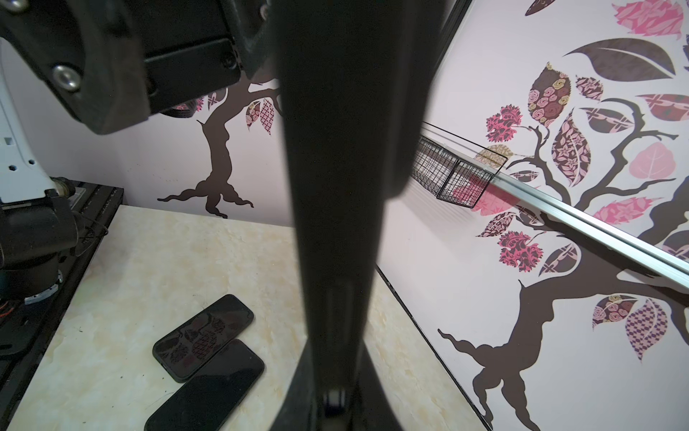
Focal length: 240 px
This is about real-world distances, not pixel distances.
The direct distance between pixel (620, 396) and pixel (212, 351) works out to 671 millimeters.
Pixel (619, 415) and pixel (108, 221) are 1002 millimeters apart.
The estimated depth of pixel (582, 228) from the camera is 435 millimeters.
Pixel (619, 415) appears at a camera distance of 398 millimeters.
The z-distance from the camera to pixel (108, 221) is 515 millimeters.
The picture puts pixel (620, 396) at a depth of 399 millimeters.
